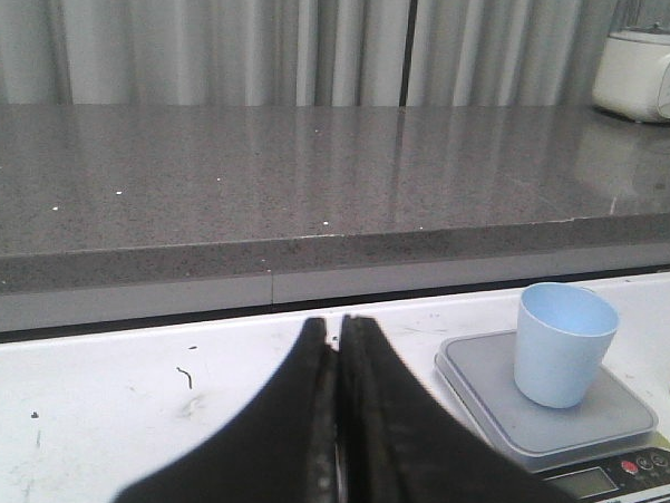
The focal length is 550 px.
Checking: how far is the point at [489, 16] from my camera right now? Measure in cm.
It's about 121.0 centimeters away.

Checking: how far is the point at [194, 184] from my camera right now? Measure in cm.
It's about 72.1 centimeters away.

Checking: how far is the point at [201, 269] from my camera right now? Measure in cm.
It's about 58.1 centimeters away.

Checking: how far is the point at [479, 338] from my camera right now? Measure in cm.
It's about 53.9 centimeters away.

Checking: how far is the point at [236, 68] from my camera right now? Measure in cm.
It's about 113.6 centimeters away.

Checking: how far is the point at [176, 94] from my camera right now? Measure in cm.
It's about 112.1 centimeters away.

